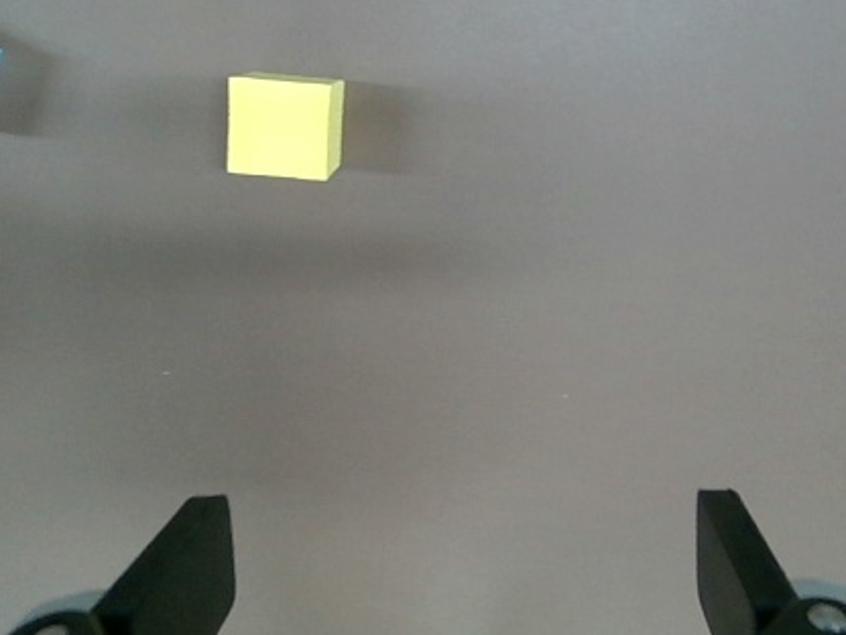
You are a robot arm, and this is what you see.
lateral correction for the yellow block - 13.0cm left
camera depth of the yellow block - 48.6cm
the yellow block vertical misalignment, end effector frame - 8.3cm up
